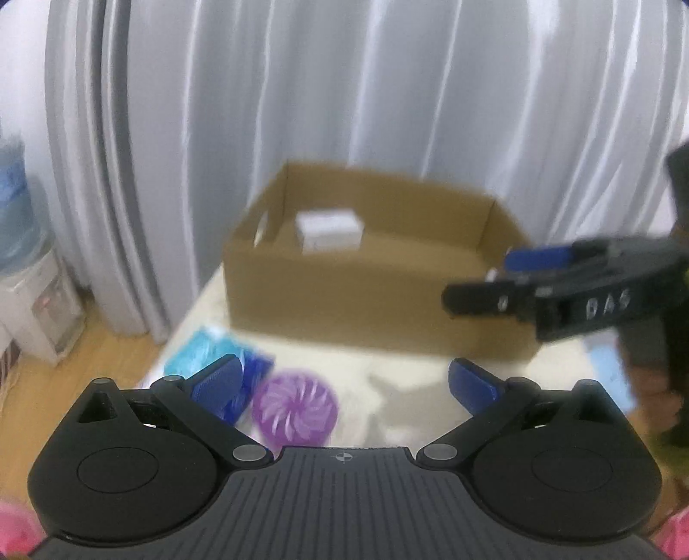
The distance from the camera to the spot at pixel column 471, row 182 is 0.620 m.
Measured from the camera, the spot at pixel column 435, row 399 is 0.330 m away.
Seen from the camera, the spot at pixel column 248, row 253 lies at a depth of 0.302 m.
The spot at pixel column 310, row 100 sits 0.566 m from the camera.
